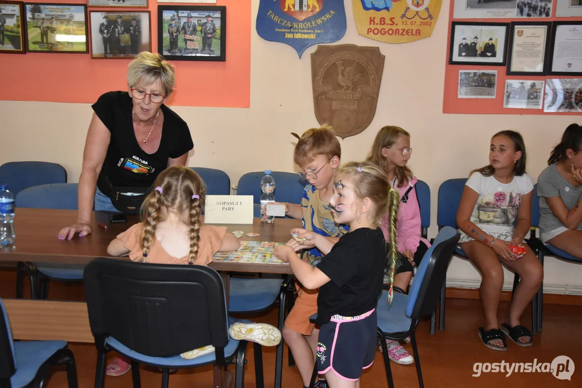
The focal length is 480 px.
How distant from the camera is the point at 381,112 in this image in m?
3.81

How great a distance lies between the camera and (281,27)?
147 inches

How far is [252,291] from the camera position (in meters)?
2.45

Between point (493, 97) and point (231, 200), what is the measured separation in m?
2.39

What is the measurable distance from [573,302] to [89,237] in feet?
12.1

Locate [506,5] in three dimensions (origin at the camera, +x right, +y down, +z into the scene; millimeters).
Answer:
(1637, -1434, 3623)

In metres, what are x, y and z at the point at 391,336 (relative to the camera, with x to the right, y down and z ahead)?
(0.45, 0.63, 2.12)

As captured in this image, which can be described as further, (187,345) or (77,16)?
(77,16)

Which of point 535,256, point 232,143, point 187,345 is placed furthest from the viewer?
point 232,143

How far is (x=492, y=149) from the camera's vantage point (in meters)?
3.40

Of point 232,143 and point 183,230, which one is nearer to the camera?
point 183,230

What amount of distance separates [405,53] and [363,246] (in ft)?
8.16

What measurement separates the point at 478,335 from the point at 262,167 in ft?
6.69

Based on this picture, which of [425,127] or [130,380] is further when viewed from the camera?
[425,127]

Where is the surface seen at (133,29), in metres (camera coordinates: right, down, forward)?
(-1.25, -1.30, 3.78)

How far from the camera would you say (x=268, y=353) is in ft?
9.41

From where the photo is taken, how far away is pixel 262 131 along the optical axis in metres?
3.89

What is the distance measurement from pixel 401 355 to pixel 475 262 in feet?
3.02

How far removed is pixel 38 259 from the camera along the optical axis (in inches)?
73.2

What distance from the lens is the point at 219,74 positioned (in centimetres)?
385

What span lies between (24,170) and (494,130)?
378cm

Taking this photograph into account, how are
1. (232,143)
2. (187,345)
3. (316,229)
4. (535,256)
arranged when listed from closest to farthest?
(187,345) → (316,229) → (535,256) → (232,143)

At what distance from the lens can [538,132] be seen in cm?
377
